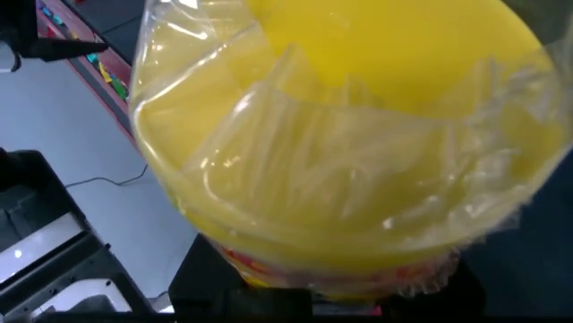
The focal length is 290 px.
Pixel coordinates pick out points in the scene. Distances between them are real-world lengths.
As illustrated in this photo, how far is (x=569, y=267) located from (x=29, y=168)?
0.76 metres

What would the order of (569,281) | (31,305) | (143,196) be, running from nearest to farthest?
(569,281) < (31,305) < (143,196)

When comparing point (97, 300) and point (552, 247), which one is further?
point (97, 300)

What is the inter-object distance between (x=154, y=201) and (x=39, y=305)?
3.368ft

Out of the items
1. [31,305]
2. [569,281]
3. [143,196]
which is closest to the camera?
[569,281]

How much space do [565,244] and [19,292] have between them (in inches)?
25.88

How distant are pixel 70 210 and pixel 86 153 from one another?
126.0 cm

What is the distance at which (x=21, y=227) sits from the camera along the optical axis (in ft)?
1.51

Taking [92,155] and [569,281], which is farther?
[92,155]

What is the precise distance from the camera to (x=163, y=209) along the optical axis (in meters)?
1.37

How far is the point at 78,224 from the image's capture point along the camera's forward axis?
47.1cm

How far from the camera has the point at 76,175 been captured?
147.7 cm

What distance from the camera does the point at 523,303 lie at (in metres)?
0.25

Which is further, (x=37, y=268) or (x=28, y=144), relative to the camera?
(x=28, y=144)

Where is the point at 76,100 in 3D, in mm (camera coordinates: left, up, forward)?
(1234, 371, 1750)

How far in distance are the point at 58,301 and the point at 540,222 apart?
1.939ft

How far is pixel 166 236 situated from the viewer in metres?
1.30

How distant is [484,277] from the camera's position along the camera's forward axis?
0.26 m

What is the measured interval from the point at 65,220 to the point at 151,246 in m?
0.88

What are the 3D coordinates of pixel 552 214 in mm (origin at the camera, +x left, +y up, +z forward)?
(-270, -51, 291)

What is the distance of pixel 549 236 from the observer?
279mm

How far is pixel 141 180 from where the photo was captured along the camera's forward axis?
4.808 feet

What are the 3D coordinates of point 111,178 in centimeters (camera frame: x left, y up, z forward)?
(84.9, -7.9, 145.1)
